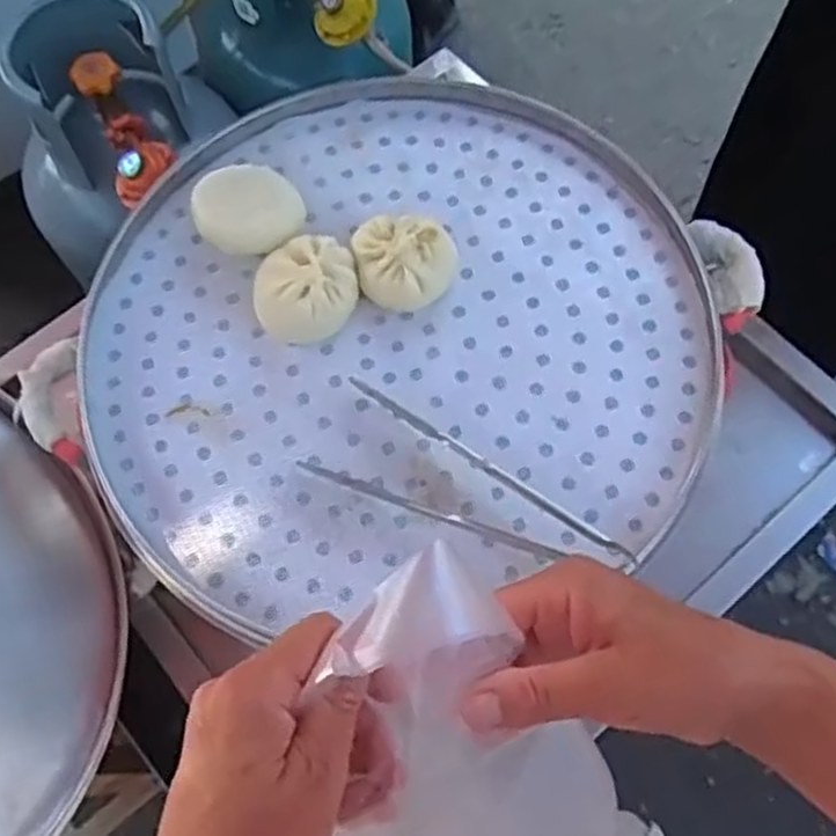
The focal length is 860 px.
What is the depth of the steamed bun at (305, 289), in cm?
65.0
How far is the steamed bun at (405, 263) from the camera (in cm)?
65.7
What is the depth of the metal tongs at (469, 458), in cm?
60.1
